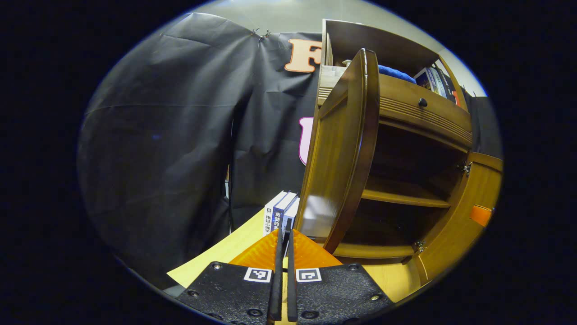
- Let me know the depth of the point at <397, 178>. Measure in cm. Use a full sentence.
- Along the camera's viewing axis, the point at <397, 178> is 52.8 cm out.
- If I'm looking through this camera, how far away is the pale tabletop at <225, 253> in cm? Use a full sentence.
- Relative to the camera, the pale tabletop at <225, 253> sits at a depth of 41.8 cm.
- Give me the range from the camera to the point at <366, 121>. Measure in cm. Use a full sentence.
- The distance from the camera to the point at <366, 121> is 10.1 cm.
